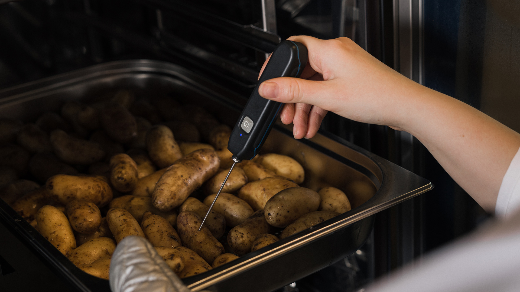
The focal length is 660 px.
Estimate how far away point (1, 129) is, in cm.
95.2
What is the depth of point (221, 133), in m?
0.922
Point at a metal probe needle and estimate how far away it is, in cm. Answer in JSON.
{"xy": [218, 193], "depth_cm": 74.1}
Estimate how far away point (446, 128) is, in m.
0.645
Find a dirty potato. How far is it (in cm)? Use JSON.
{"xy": [184, 178], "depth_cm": 78.9}
